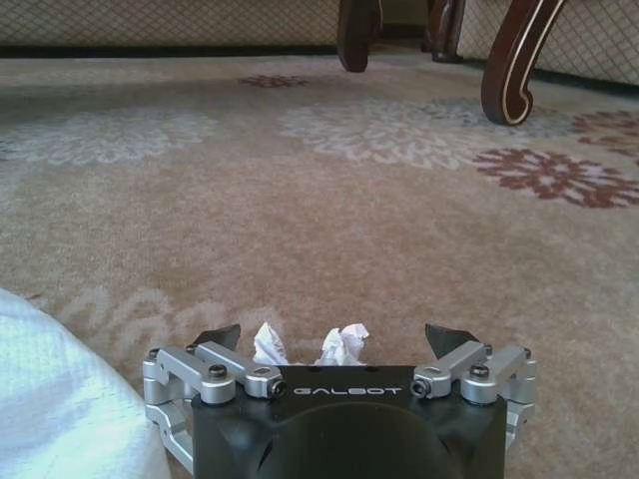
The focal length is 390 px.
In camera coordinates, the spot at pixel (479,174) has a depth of 52.7 cm.
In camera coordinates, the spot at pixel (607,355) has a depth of 25.5 cm.
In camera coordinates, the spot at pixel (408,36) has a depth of 260.0 cm.
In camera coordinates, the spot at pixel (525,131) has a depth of 72.5 cm.
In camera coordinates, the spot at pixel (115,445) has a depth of 18.4 cm.
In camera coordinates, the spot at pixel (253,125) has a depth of 70.3 cm.
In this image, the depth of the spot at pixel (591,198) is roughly 47.2 cm.
